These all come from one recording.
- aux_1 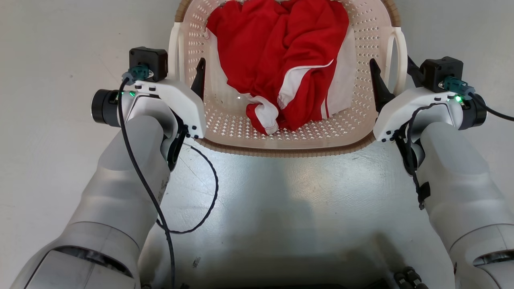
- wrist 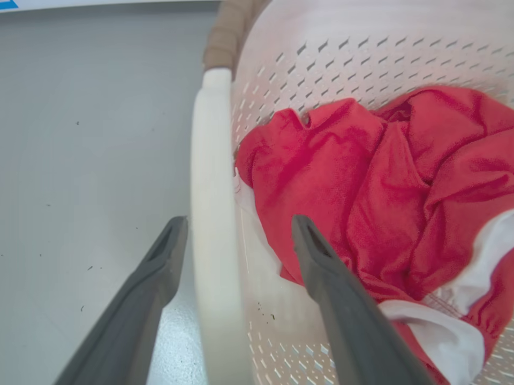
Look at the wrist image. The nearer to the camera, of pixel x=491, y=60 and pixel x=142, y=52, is pixel x=491, y=60.
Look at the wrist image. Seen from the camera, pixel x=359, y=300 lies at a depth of 2.6 in.
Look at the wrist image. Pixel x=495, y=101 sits 7.1 in from the camera.
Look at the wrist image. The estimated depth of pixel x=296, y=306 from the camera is 8.3 in.
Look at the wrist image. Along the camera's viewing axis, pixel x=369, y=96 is 7.7 in out.
